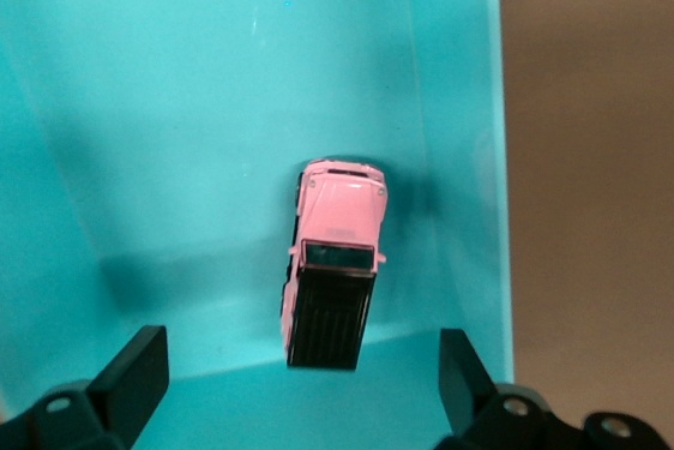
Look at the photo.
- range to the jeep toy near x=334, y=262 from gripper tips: 9.8 cm
